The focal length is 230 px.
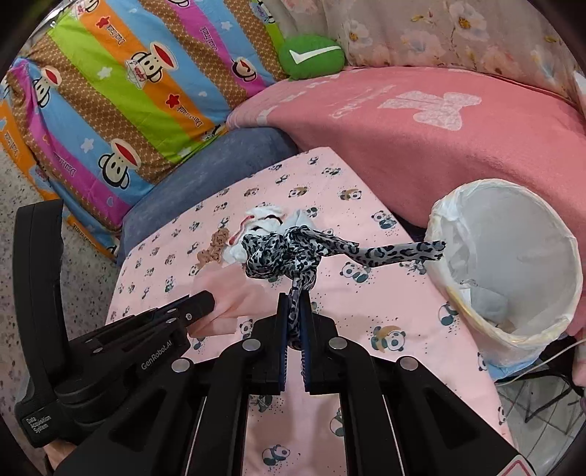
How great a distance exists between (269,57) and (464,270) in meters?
1.252

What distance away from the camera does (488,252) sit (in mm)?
304

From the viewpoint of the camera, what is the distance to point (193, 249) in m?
0.409

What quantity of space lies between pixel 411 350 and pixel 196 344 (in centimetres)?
26.5

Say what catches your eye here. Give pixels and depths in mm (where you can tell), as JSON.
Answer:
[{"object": "leopard-print scarf", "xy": [289, 252], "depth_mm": 127}, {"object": "socks", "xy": [265, 216]}, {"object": "lined bin", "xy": [476, 311]}]

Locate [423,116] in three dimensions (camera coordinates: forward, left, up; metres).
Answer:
(0.345, -0.256, 0.259)

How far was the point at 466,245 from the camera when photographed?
0.307 metres

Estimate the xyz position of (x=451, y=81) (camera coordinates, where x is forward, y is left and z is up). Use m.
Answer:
(0.438, -0.492, 0.518)

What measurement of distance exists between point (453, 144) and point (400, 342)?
32.8cm

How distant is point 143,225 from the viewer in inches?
24.37

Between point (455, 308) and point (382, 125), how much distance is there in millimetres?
370

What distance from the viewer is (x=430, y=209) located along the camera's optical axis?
404 mm

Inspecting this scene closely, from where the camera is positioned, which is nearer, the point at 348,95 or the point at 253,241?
the point at 253,241

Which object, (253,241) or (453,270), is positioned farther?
(453,270)

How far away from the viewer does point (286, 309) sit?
4.05 inches

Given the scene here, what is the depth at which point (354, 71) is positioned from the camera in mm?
793

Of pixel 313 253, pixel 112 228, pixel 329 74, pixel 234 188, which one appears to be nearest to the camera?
pixel 313 253

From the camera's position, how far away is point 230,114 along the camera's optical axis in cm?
93.7
